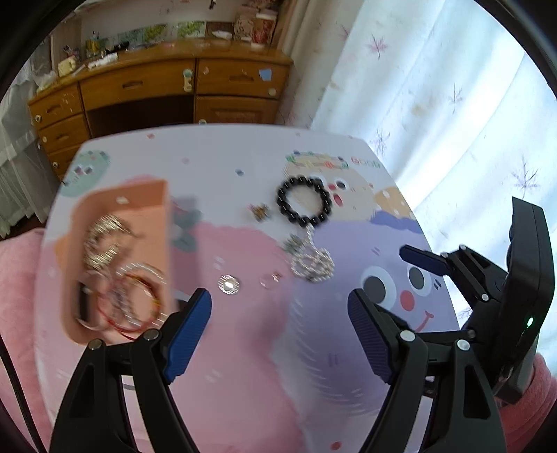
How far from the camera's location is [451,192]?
0.28m

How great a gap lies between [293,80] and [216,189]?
0.65 m

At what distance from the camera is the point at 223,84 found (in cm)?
62.5

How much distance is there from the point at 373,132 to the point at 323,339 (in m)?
0.48

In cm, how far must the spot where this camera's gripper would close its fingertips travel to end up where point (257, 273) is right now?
11.4

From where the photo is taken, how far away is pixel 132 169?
27.1cm

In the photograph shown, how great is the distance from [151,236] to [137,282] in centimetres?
6.0

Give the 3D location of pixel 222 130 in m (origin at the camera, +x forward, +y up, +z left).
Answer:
(0.362, 0.202, 0.105)

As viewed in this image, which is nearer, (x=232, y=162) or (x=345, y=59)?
(x=232, y=162)

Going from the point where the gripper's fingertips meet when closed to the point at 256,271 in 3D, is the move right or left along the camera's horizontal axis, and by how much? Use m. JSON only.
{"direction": "left", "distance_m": 0.024}

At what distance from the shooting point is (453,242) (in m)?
0.29

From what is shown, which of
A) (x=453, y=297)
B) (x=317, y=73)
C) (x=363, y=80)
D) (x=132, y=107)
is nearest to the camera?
(x=453, y=297)

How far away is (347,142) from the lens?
44.9cm

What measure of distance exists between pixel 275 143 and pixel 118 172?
285 millimetres

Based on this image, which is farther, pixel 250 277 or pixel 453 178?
pixel 453 178

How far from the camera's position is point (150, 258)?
21.4 cm

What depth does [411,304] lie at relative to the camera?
10.56 inches

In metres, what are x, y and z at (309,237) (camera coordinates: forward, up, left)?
(0.282, -0.001, -0.043)

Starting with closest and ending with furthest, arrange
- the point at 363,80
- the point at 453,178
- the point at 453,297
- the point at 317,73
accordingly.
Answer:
the point at 453,178, the point at 453,297, the point at 363,80, the point at 317,73

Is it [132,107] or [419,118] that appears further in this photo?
[132,107]

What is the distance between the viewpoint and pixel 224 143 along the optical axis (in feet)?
1.13

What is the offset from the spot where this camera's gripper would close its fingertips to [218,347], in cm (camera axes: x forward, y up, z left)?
(5.9, -7.7, 5.9)

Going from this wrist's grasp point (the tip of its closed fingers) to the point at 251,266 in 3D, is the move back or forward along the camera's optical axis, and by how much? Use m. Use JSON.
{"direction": "forward", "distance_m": 0.113}

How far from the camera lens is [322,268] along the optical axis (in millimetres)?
264

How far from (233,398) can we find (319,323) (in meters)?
0.13

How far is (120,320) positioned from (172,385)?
3.36 inches

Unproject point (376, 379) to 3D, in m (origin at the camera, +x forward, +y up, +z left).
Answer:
(0.202, -0.178, -0.123)
